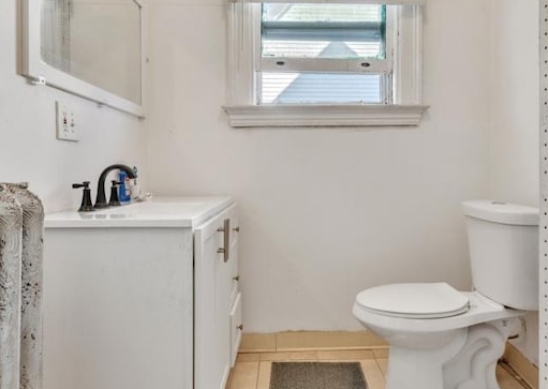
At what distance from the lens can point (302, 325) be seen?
201 cm

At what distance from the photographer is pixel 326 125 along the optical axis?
2.00 metres

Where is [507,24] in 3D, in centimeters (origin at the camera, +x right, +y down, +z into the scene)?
(112, -82, 184)

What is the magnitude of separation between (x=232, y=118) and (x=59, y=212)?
1.01 m

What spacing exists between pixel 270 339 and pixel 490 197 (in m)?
1.36

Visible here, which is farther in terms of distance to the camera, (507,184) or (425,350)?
(507,184)

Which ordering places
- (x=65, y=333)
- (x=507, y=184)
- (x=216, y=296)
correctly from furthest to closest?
(x=507, y=184), (x=216, y=296), (x=65, y=333)

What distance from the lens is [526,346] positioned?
5.56 feet

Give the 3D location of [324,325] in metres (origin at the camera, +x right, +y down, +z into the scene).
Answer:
(0.26, 0.68, 2.01)

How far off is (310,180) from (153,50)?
3.41 ft

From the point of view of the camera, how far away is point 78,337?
1.00 m

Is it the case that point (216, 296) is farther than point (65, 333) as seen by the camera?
Yes

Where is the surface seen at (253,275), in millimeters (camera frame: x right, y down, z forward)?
(-105, 424, 2012)

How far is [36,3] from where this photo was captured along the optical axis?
1124 mm

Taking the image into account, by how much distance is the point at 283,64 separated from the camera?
2024 millimetres

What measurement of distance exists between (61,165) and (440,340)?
145 cm

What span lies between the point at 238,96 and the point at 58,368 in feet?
4.66

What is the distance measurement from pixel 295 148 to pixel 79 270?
1.25 meters

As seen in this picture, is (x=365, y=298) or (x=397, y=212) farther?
(x=397, y=212)

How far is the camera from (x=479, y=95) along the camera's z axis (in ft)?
6.56

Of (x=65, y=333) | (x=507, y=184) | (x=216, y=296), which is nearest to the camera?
(x=65, y=333)

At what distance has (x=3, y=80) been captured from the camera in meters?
1.01

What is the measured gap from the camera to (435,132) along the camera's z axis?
6.58 feet
